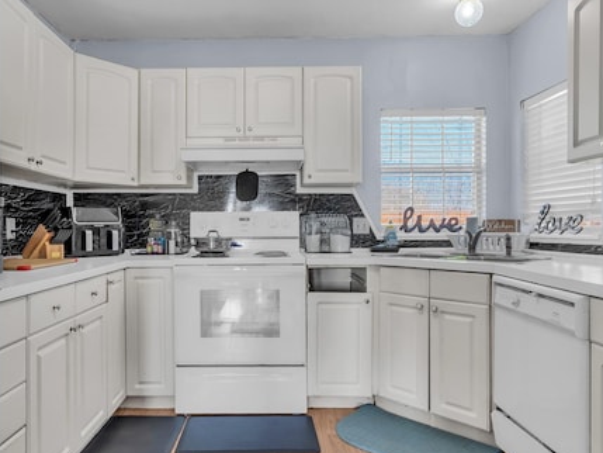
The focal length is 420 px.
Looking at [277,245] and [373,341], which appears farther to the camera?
[277,245]

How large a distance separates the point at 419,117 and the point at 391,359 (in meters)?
1.81

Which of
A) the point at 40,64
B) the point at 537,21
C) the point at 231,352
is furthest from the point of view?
the point at 537,21

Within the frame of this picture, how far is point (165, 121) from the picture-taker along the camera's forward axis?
2.80 meters

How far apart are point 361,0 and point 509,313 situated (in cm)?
199

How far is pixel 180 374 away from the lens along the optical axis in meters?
2.41

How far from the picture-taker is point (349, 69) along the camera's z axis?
9.40 ft

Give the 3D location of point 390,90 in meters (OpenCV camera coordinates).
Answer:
(0.65, -1.02, 3.22)

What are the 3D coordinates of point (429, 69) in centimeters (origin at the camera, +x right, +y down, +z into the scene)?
(94, -117, 323)

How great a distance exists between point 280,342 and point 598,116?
188 cm

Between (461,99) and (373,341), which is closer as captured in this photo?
(373,341)

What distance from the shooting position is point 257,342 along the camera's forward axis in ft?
8.04

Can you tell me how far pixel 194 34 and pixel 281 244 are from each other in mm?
1660

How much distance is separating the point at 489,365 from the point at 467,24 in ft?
6.33

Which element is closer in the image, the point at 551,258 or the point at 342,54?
the point at 551,258

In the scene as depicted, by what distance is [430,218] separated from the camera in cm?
326

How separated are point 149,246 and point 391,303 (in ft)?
5.52

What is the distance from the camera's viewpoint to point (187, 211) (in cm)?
306

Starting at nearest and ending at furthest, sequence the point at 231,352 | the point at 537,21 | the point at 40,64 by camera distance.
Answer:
the point at 40,64, the point at 231,352, the point at 537,21

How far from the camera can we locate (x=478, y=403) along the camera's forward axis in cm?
218

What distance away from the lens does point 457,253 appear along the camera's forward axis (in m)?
2.72

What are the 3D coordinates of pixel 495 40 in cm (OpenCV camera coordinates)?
(142, -139, 326)

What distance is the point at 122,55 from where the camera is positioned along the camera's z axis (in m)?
3.03
